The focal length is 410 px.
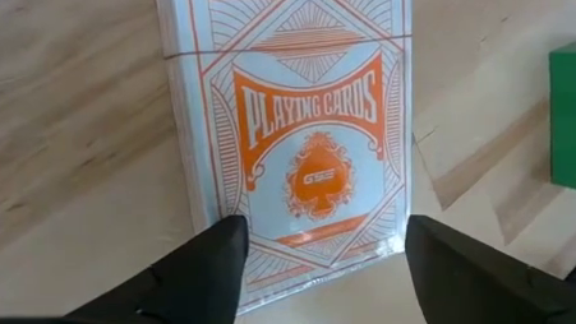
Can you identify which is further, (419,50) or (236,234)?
(419,50)

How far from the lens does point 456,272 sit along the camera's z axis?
8.1 centimetres

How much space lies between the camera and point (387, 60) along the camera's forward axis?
0.339 ft

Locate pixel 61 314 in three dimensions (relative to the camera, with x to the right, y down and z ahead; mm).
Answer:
(-53, 36, 97)

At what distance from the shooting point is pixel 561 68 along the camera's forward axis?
0.14 meters

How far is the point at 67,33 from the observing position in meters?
0.09

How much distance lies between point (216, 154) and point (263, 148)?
0.43 inches

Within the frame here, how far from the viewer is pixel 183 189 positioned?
102mm

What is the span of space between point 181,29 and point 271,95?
2.3cm

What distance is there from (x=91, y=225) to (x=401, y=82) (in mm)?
83

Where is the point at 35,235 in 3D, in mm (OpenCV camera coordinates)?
(-56, 16, 91)

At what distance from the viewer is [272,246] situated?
10.1cm

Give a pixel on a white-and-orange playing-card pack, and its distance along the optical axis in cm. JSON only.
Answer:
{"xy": [293, 120], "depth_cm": 9.6}

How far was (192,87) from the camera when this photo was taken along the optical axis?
0.08 meters

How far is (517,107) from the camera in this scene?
140 millimetres

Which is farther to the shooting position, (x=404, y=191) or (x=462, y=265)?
(x=404, y=191)

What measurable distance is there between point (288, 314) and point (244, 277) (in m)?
0.03

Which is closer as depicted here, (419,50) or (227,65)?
(227,65)
